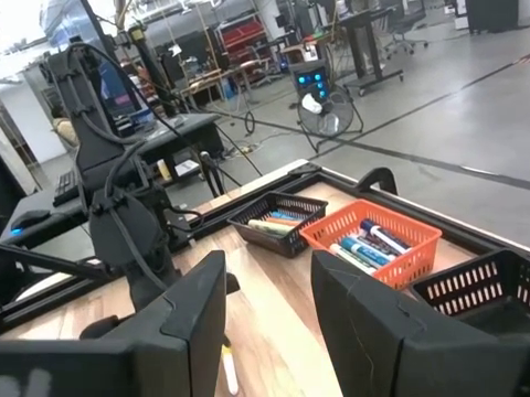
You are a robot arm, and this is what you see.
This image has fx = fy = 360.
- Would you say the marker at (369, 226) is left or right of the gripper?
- Right
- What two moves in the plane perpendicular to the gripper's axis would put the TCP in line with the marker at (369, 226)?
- Right 0.183 m / down 0.161 m
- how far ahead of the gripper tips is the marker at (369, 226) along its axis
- 0.372 m
